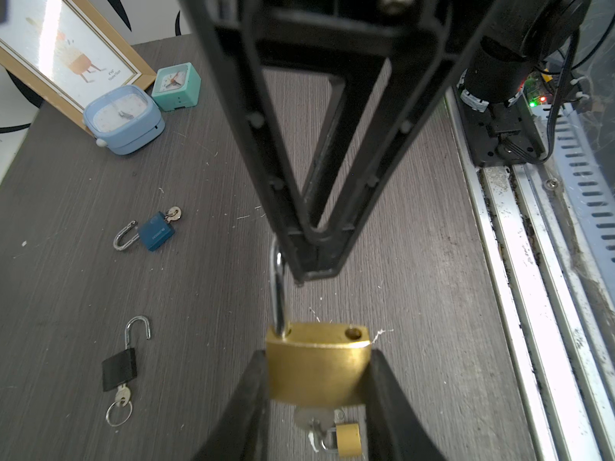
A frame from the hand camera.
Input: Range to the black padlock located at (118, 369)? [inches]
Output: 11.1 inches.
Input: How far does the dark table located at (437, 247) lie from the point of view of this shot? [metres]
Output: That's 0.271 metres.
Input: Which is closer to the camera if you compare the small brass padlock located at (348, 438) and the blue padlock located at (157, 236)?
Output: Closer: the small brass padlock
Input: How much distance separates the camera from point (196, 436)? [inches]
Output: Looks like 10.0 inches.
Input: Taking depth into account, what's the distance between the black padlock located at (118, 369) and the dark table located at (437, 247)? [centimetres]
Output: approx 35.6 centimetres
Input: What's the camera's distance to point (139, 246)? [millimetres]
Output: I'd say 346 millimetres.
